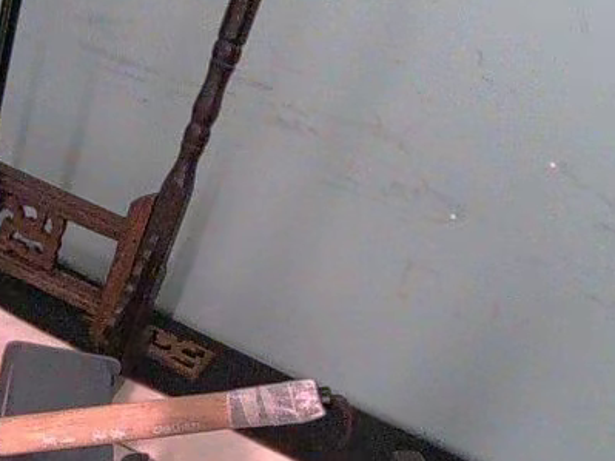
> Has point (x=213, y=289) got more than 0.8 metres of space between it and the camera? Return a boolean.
false
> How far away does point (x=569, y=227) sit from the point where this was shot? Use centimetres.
I'd say 38.7 centimetres.
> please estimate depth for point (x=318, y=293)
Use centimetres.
43.0 centimetres, roughly.
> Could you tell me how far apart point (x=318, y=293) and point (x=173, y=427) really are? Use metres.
That's roughly 0.237 metres.
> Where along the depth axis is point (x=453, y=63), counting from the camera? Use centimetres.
Roughly 37.3 centimetres.
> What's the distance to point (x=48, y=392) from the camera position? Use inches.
9.3 inches or so.
